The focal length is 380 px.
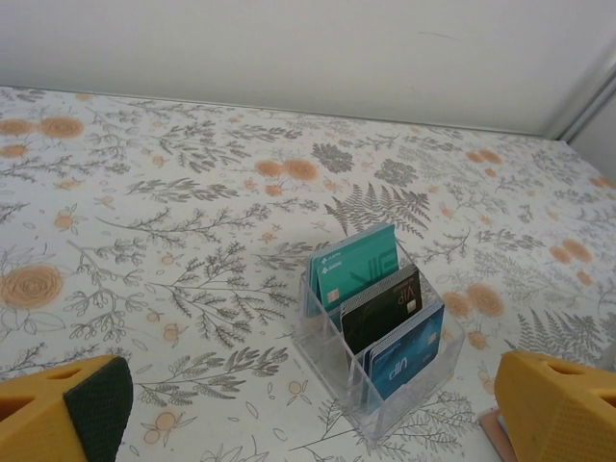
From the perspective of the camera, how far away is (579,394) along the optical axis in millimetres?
68

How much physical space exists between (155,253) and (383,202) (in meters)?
0.269

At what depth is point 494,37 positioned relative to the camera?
0.624m

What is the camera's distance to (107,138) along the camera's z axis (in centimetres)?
40.8

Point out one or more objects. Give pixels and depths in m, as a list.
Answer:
- blue card (404, 359): 0.281 m
- teal card (359, 269): 0.293 m
- black card (382, 305): 0.283 m

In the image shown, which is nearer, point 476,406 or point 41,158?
point 476,406

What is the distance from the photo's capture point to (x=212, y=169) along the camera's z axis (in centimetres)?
41.9

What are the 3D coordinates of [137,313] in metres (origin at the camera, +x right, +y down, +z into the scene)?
(-0.126, 0.062, 0.285)

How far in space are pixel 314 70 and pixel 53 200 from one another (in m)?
0.406

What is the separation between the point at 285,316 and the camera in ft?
1.044

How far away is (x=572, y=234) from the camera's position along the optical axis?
533 millimetres

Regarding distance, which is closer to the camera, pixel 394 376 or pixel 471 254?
pixel 394 376

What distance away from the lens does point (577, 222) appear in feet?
1.835

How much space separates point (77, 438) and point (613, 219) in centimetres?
75.4

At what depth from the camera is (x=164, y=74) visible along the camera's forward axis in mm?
520

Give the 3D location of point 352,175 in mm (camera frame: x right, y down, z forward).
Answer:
(62, -71, 484)

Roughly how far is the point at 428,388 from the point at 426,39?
53.0 cm

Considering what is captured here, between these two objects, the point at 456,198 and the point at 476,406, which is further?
the point at 456,198
